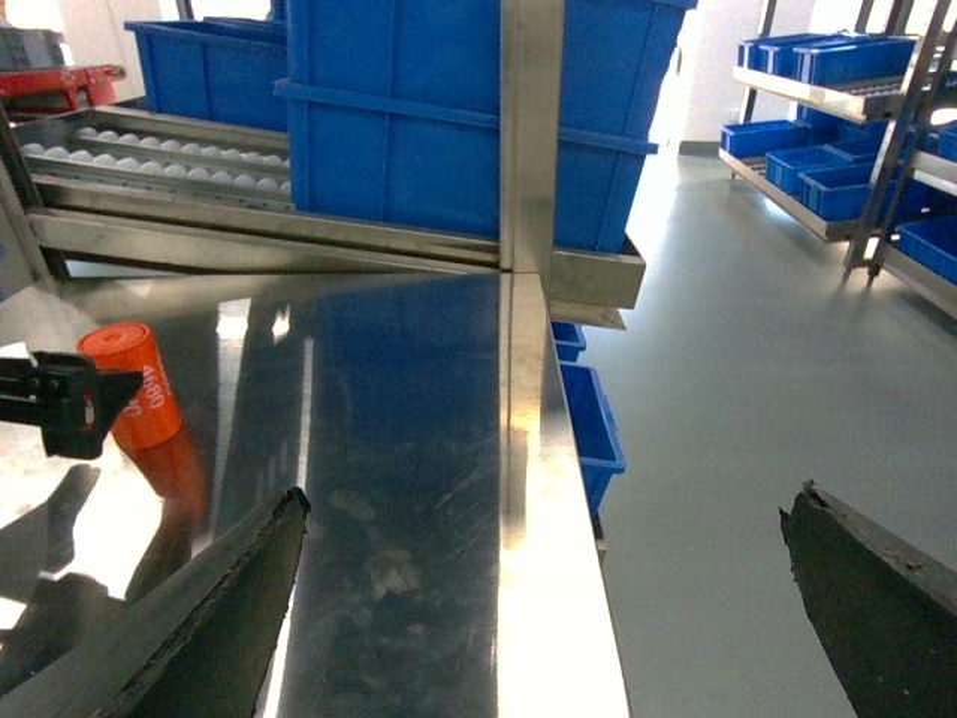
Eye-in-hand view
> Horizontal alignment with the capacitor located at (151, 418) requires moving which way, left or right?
Left!
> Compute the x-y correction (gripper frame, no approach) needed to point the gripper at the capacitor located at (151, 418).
Left 26.0 centimetres / down 17.9 centimetres.
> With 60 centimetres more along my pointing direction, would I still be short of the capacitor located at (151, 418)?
No.
